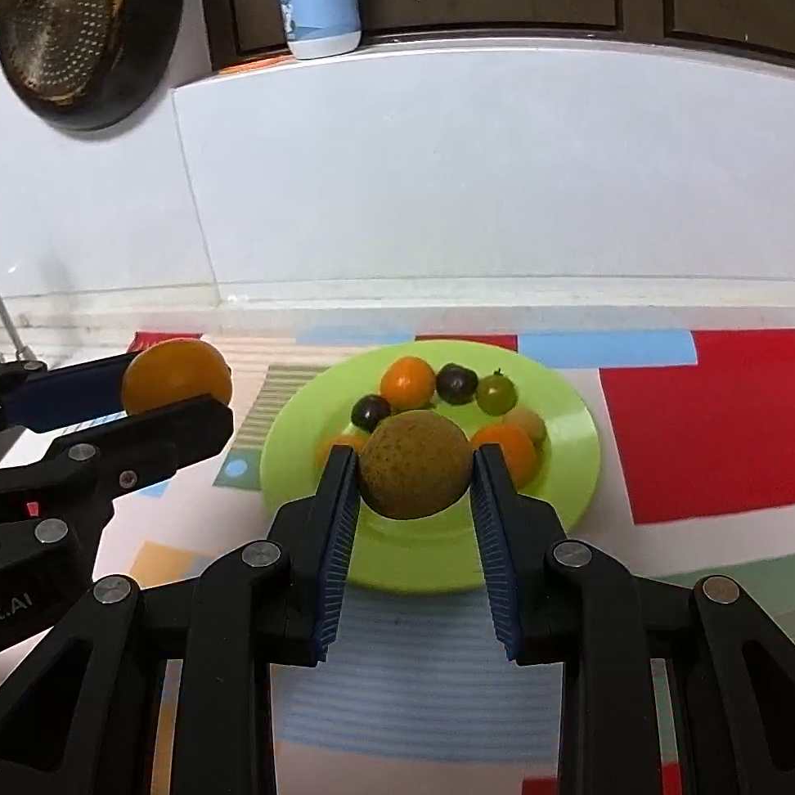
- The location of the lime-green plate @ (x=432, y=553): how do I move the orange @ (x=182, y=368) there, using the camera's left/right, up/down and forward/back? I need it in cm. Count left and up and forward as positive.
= [-7.7, -11.2, 11.9]
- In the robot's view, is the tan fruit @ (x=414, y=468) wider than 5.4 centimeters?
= no
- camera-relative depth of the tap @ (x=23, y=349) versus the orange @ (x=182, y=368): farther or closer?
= farther
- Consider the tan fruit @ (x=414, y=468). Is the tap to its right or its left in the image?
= left
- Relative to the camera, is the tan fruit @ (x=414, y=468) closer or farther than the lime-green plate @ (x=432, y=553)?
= closer
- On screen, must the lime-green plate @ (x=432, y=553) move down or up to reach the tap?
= up
